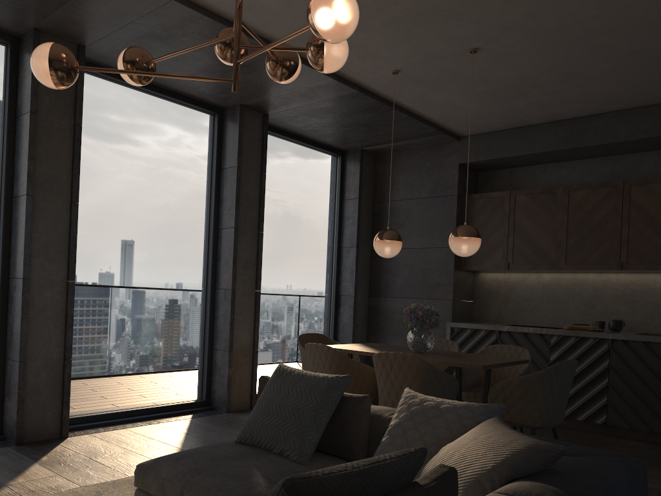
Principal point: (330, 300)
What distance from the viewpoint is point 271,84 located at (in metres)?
5.00

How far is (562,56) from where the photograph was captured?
429cm

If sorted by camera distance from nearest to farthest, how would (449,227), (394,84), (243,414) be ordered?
(394,84)
(243,414)
(449,227)

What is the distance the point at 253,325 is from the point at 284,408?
9.91 feet

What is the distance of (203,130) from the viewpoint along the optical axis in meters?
5.59

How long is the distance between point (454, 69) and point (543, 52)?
2.27 ft

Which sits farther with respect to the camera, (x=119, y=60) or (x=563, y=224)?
(x=563, y=224)

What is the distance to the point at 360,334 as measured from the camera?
282 inches

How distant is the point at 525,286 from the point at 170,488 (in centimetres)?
497

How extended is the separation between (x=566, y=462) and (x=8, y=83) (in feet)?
14.7

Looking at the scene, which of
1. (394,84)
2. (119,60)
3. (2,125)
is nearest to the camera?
(119,60)

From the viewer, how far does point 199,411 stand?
18.1 ft

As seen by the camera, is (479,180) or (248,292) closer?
(248,292)

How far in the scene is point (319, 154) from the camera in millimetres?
6865

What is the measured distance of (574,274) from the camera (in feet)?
19.9

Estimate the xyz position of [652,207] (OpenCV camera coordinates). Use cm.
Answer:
(299, -86, 530)

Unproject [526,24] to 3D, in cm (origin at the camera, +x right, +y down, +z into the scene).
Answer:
(132, -185, 383)

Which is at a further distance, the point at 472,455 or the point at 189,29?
the point at 189,29

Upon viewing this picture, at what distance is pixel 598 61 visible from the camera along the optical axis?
4.35m

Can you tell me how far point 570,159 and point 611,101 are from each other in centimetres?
99

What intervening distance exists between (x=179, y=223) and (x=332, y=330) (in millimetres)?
2501

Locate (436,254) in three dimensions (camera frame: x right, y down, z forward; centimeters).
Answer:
(123, -54, 663)

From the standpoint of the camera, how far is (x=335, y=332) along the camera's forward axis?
281 inches
